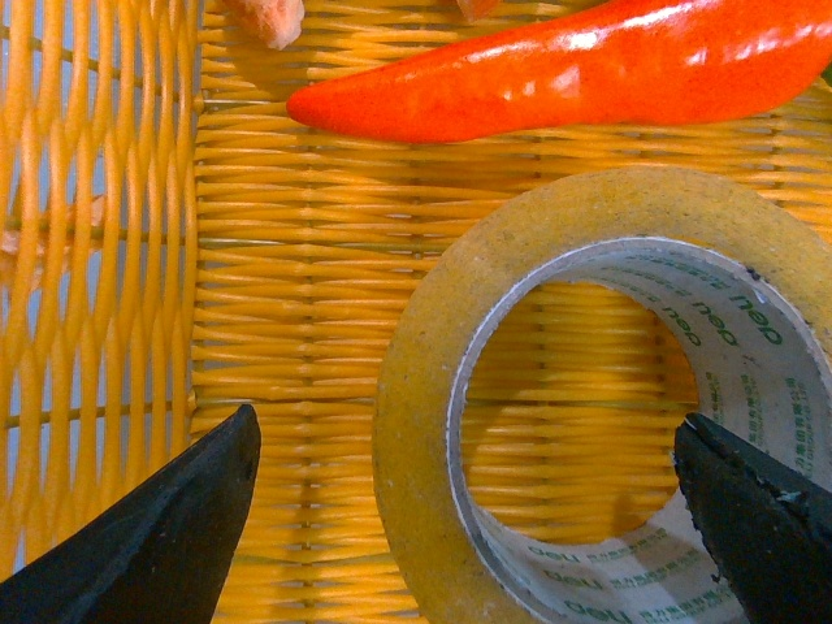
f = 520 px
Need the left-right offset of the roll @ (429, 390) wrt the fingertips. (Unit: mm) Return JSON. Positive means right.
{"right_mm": -6}
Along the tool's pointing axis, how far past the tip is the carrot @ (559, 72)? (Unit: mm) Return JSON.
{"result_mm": 66}
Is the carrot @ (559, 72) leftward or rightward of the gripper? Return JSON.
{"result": "right"}
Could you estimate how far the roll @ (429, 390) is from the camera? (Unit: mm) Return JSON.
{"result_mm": 99}
